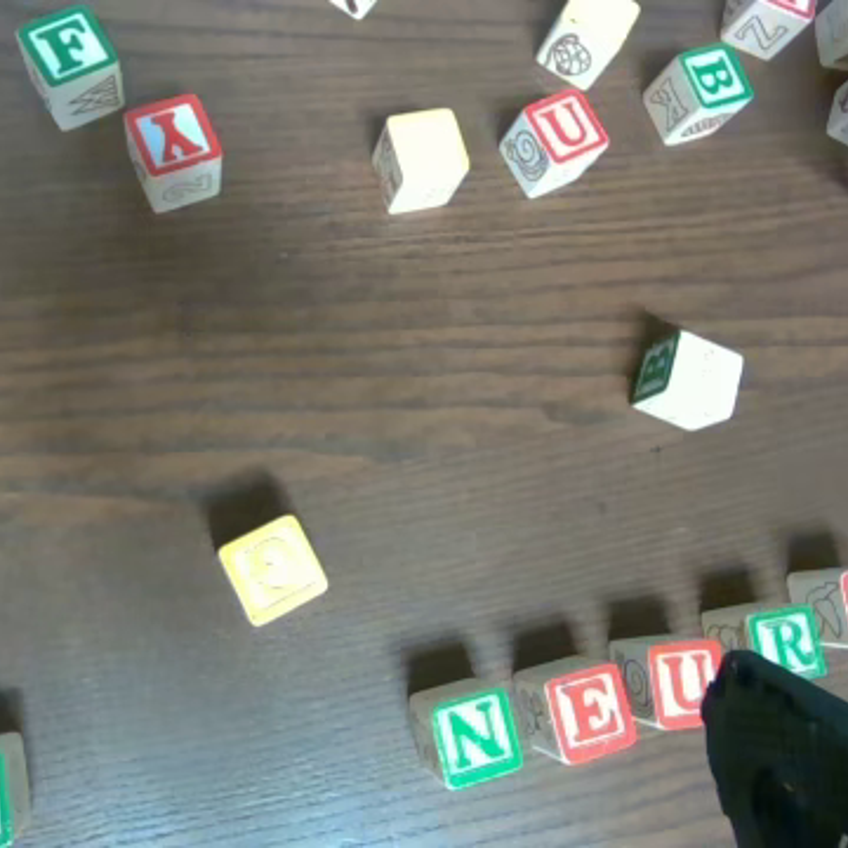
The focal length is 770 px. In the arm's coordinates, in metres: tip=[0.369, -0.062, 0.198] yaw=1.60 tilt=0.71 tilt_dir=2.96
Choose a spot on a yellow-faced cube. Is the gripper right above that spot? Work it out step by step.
Yellow-faced cube: at (274, 573)
Where the gripper would land: (230, 638)
Error right in the picture ≈ 0.013 m
Error up in the picture ≈ 0.023 m
Picture right, in the arm's axes = (cos(yaw), sin(yaw)) = (cos(1.60), sin(1.60)) = (-0.029, 1.000)
Picture up, in the arm's axes = (-sin(yaw), cos(yaw)) = (-1.000, -0.029)
Move = error right × picture right + error up × picture up = 0.013 × (-0.029, 1.000) + 0.023 × (-1.000, -0.029) = (-0.023, 0.012) m
Target = tip + move = (0.369, -0.062) + (-0.023, 0.012) = (0.346, -0.050) m
Length of the move = √((-0.023)² + 0.012²) = 0.026 m
Lined up (within 0.02 m)? 0.026 ≥ 0.02, so no
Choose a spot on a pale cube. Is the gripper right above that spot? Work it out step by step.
Pale cube: at (552, 144)
Where the gripper would land: (230, 638)
Error right in the picture ≈ 0.126 m
Error up in the picture ≈ 0.203 m
Picture right, in the arm's axes = (cos(yaw), sin(yaw)) = (cos(1.60), sin(1.60)) = (-0.029, 1.000)
Picture up, in the arm's axes = (-sin(yaw), cos(yaw)) = (-1.000, -0.029)
Move = error right × picture right + error up × picture up = 0.126 × (-0.029, 1.000) + 0.203 × (-1.000, -0.029) = (-0.207, 0.120) m
Target = tip + move = (0.369, -0.062) + (-0.207, 0.120) = (0.162, 0.058) m
Length of the move = √((-0.207)² + 0.120²) = 0.239 m
Lined up (within 0.02 m)? 0.239 ≥ 0.02, so no
